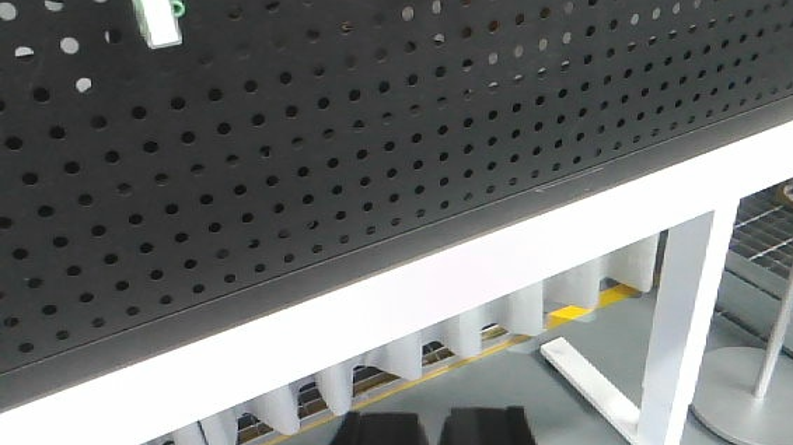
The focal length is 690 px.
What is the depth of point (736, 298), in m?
1.503
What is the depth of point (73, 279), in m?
0.306
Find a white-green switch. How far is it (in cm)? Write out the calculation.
Location: (154, 10)
Edges: (134, 15), (171, 6)
Apparent span = √((171 − 134)² + (15 − 6)²) = 38 px
Actual span ≈ 1.3 cm
Depth = focal length × actual span ÷ apparent span = 690 × 1.3 ÷ 38 = 23.6 cm
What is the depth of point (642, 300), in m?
1.648
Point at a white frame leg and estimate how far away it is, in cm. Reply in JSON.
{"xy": [673, 356], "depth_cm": 111.1}
